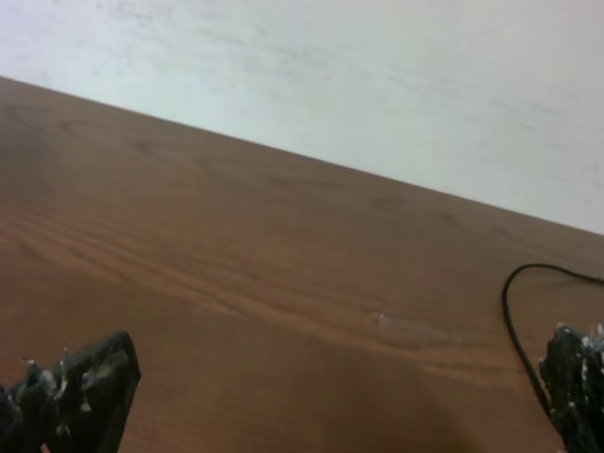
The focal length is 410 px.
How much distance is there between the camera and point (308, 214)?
1.585 feet

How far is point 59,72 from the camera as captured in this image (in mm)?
666

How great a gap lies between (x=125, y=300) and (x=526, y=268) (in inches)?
16.59

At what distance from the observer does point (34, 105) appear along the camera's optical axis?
621mm

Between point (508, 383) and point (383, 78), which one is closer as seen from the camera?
point (508, 383)

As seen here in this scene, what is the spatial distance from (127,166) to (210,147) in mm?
124

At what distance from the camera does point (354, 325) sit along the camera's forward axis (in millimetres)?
343

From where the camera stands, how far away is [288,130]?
2.027ft

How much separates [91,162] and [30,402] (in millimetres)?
493

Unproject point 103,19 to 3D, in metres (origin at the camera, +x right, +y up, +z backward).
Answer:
(-0.285, 0.299, -0.606)

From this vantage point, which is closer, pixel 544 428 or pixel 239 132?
pixel 544 428

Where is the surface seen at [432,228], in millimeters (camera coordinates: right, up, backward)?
(165, -2, -504)

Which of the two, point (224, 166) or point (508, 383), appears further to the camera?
point (224, 166)

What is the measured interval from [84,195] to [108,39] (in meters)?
0.31

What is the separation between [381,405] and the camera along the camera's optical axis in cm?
28.1

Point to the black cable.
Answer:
[506, 313]

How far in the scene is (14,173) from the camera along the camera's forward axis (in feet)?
1.51

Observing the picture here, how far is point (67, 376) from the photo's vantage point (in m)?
0.08
